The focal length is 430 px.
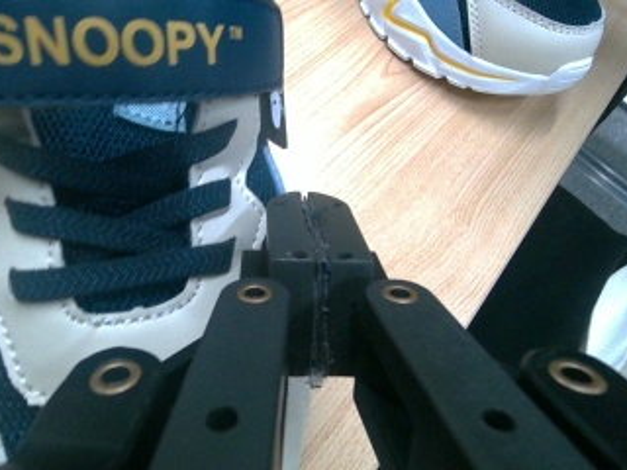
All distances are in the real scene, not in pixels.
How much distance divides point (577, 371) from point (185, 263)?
69 millimetres

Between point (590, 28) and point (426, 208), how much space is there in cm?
10.9

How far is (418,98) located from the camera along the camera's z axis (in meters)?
0.22

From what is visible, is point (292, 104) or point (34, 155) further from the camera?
point (292, 104)

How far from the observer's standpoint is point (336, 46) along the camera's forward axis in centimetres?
22.1

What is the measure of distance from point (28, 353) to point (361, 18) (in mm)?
229

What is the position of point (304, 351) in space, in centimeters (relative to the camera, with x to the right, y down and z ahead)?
(-0.2, 2.2, 8.1)

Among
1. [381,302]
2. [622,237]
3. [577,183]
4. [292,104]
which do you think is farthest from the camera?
[577,183]

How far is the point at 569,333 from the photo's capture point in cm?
26.2

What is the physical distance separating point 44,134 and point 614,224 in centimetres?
134.4

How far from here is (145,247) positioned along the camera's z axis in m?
0.08

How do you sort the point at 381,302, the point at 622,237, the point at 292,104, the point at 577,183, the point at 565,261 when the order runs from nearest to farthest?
the point at 381,302, the point at 292,104, the point at 565,261, the point at 622,237, the point at 577,183

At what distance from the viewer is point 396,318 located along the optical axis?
7.0 centimetres

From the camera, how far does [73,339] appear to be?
0.259 feet

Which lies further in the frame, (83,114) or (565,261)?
(565,261)

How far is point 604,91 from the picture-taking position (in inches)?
10.54

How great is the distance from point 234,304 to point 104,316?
30mm

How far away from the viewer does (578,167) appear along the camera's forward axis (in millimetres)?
1215

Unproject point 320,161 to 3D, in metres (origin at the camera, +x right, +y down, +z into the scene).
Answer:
(0.003, -0.032, 0.184)

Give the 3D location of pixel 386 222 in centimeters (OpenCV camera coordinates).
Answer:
(3.0, -0.5, 18.0)

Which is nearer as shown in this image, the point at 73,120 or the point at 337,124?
the point at 73,120

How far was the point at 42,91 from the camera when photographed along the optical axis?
66 mm

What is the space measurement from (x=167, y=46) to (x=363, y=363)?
0.07m
